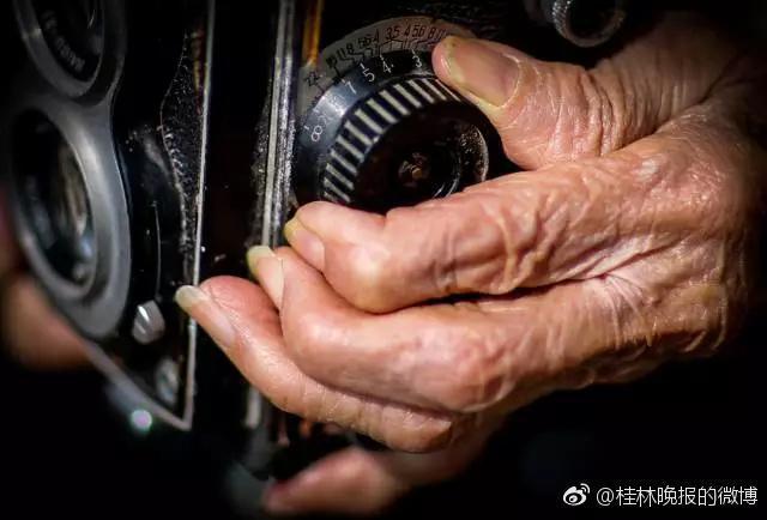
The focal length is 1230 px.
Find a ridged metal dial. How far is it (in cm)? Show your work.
Location: (391, 138)
Opposite edges: (300, 150), (489, 124)
Span in the image = sqrt((489 - 300)^2 + (150 - 124)^2) = 191 px
True span ≈ 2.7 cm
Distance = focal length * true span / span in the image = 1230 * 2.7 / 191 = 17.4 cm
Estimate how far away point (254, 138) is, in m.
0.18
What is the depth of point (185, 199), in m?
0.19
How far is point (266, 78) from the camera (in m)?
0.17
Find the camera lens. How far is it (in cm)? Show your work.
Location: (54, 198)
Opposite edges: (30, 113), (80, 284)
Span in the image = sqrt((80 - 30)^2 + (284 - 113)^2) = 178 px
True span ≈ 3.2 cm
Distance = focal length * true span / span in the image = 1230 * 3.2 / 178 = 22.1 cm
